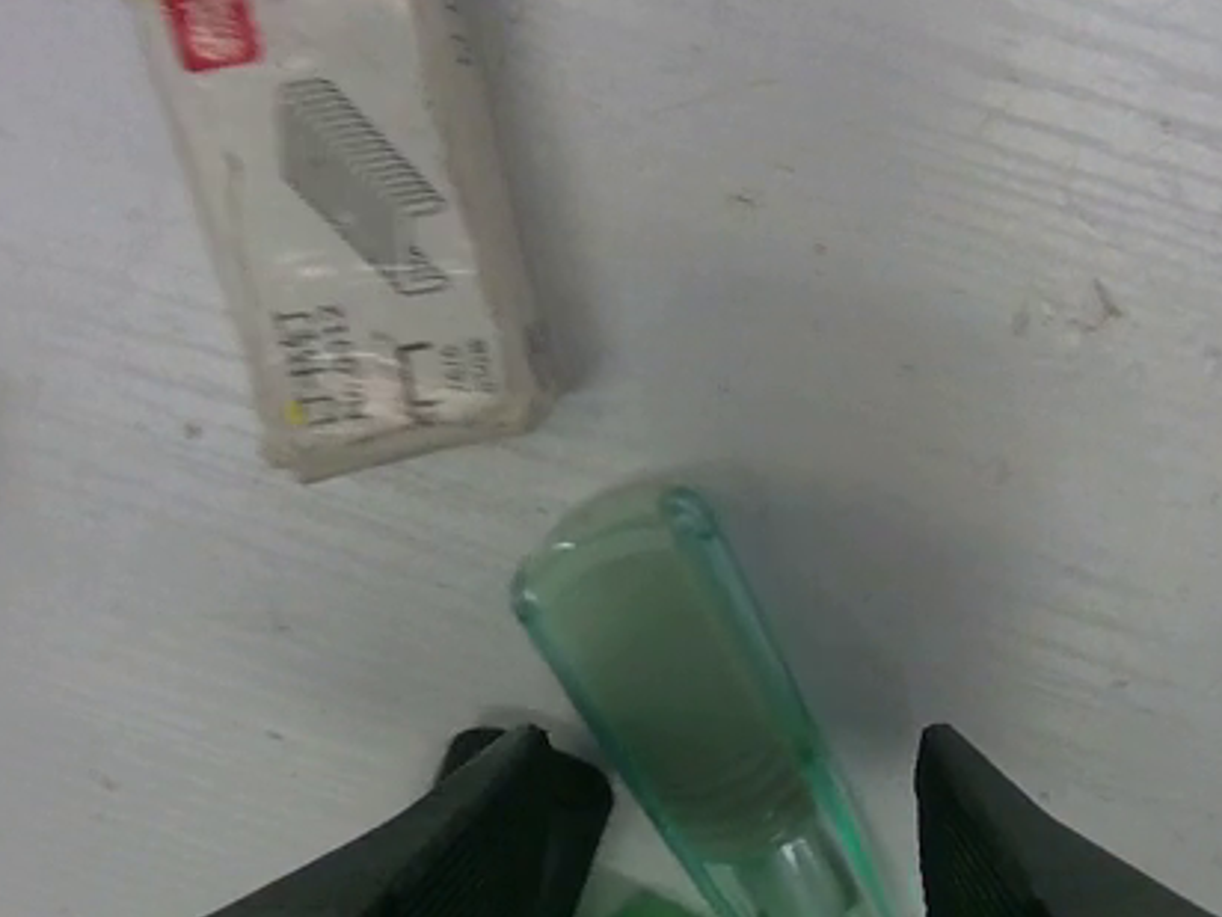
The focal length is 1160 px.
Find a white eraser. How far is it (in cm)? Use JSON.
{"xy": [301, 22], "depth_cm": 11.3}
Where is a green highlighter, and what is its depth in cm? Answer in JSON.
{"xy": [642, 615], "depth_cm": 13.9}
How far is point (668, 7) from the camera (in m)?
0.125
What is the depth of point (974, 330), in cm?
13.7
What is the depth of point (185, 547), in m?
0.153
